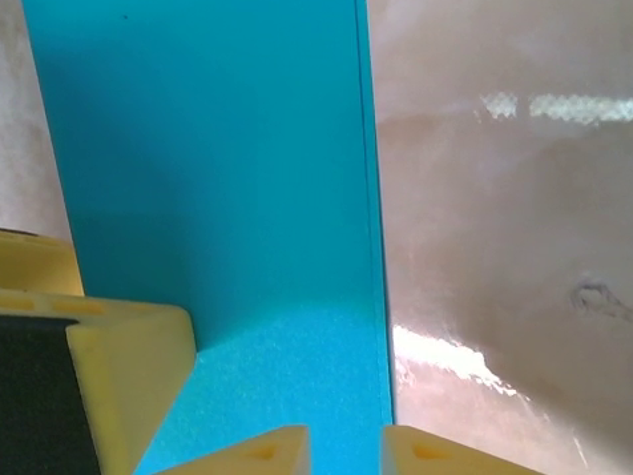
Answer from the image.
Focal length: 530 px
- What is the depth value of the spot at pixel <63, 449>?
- Approx. 81 mm
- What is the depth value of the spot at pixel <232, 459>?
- Approx. 76 mm
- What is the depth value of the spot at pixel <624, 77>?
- Approx. 77 mm
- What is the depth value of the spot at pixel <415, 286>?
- Approx. 108 mm
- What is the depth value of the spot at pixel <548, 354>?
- Approx. 94 mm
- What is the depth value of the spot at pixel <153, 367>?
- Approx. 100 mm
